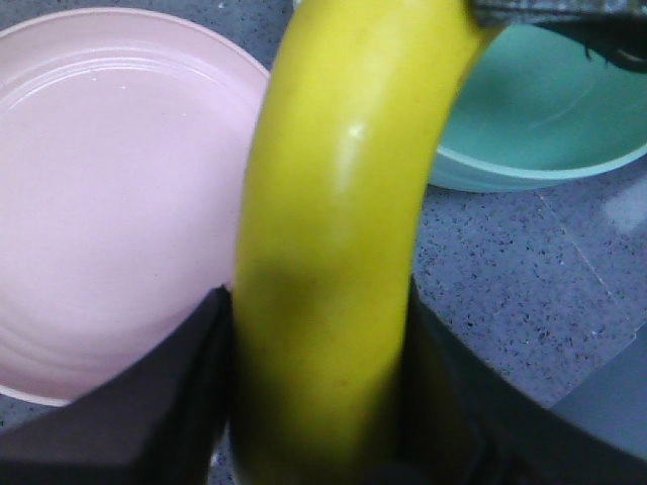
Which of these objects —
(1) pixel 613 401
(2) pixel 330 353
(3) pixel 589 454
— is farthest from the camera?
(1) pixel 613 401

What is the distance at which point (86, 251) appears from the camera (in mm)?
245

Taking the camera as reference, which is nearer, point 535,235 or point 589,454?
point 589,454

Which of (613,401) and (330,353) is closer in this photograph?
(330,353)

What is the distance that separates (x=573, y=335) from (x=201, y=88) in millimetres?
248

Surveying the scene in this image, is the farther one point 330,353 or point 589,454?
point 330,353

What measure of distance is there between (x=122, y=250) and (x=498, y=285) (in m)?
0.20

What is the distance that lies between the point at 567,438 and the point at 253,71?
0.775 feet

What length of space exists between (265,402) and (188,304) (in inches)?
6.00

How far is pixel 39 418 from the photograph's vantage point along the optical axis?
0.226 feet

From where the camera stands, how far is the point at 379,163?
9.3 cm

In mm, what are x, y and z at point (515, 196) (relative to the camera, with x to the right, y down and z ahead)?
(114, -14, 298)

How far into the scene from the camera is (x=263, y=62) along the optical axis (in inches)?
11.66

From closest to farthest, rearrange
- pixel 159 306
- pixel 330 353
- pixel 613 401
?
pixel 330 353
pixel 159 306
pixel 613 401

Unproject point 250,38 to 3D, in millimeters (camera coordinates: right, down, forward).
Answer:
(-45, -109, 299)

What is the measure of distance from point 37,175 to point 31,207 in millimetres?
17

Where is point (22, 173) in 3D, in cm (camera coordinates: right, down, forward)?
(-15.1, -2.3, 25.0)

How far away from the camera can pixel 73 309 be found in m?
0.24

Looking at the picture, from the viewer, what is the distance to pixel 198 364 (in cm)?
8.9

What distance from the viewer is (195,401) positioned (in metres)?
0.09

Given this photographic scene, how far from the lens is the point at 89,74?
0.27 m

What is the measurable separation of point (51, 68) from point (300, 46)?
8.72 inches

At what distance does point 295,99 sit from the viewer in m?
0.09
